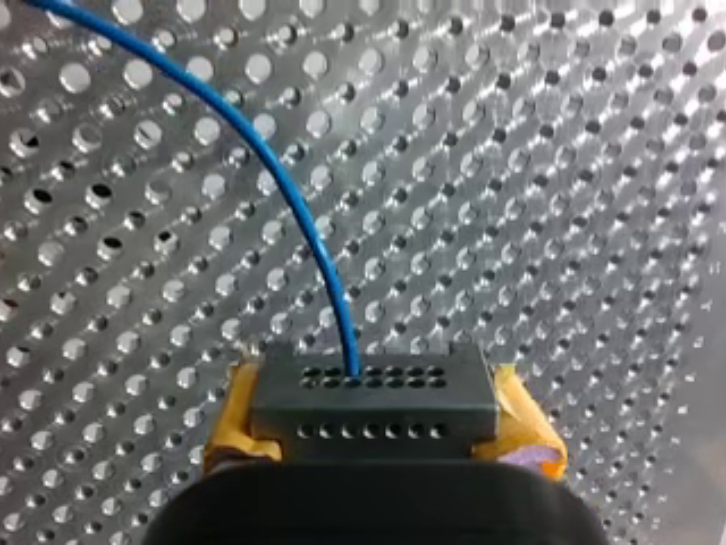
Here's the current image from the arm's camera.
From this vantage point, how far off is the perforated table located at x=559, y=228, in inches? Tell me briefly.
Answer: Depth: 11.5 inches.
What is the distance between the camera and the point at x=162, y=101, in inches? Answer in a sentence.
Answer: That's 9.3 inches.
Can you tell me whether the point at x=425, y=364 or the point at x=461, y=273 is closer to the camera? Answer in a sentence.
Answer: Pretty sure it's the point at x=425, y=364.
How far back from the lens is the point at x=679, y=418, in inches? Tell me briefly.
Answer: 14.0 inches or so.
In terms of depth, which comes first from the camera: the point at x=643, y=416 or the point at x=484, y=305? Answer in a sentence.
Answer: The point at x=484, y=305 is closer.
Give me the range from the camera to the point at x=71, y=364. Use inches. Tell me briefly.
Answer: Somewhere near 10.5 inches.
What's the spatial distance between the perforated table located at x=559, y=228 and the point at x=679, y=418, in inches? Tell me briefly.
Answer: ~5.5 inches
